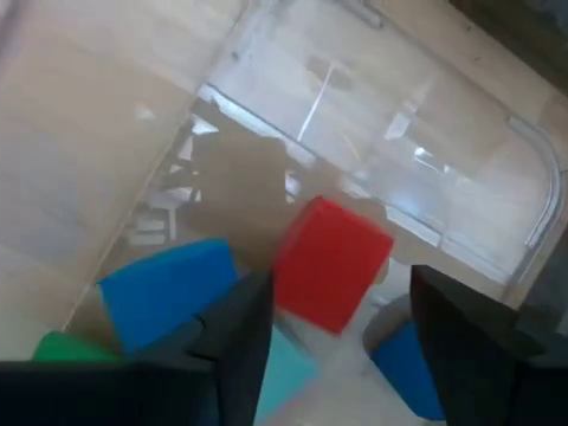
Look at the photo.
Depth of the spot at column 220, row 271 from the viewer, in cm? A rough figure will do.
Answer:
12
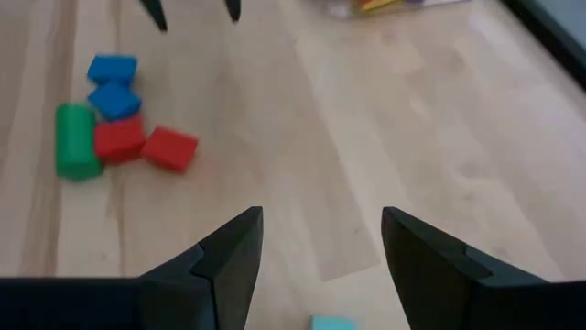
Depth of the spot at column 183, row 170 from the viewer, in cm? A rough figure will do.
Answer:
24
